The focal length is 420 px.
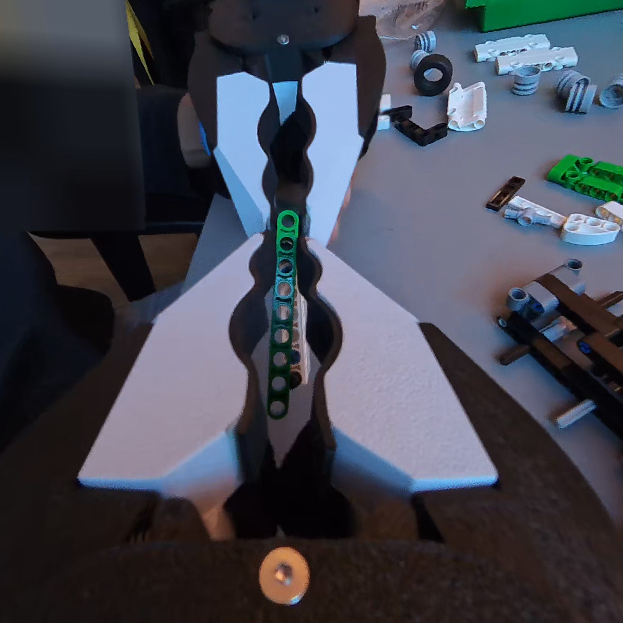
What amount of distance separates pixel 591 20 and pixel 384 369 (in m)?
0.47

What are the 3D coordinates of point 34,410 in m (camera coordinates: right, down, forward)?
(-0.195, 0.069, 0.290)

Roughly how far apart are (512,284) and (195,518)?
0.692 feet

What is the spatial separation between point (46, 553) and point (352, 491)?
4.6 cm

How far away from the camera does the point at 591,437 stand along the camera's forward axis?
178mm

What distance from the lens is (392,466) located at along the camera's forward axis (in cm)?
6.8

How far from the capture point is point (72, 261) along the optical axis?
141.9 centimetres

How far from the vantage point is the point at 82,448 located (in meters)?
0.07

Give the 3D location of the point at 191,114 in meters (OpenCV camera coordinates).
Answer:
(-0.104, -0.169, 0.346)

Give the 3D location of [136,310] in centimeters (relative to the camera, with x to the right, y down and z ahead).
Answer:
(-19.1, -0.2, 44.9)

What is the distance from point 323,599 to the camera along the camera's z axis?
0.163ft

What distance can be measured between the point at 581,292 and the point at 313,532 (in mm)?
156

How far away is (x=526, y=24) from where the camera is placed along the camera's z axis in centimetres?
39.1

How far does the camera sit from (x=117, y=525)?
5.9 cm

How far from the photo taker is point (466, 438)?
73mm

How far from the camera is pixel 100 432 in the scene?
7.0 centimetres

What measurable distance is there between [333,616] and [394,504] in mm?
18
